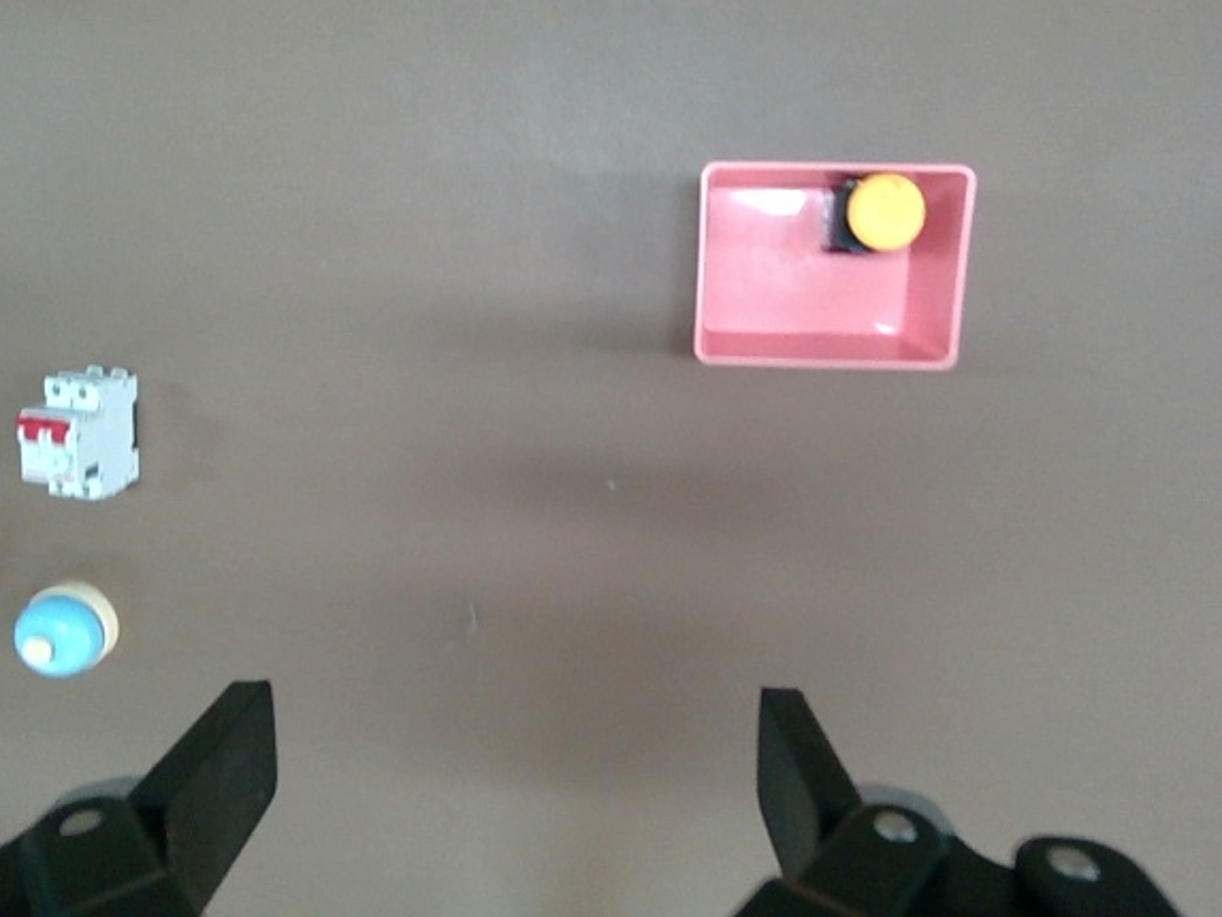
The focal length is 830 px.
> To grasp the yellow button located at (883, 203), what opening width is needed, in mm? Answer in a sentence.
The true width of the yellow button located at (883, 203) is 41 millimetres.
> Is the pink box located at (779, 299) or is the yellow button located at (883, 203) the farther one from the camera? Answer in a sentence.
Of the two, the pink box located at (779, 299) and the yellow button located at (883, 203), the farther is the pink box.
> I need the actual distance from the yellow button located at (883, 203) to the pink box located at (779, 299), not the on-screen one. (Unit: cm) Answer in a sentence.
Taking depth into account, the yellow button located at (883, 203) and the pink box located at (779, 299) are 9.1 centimetres apart.
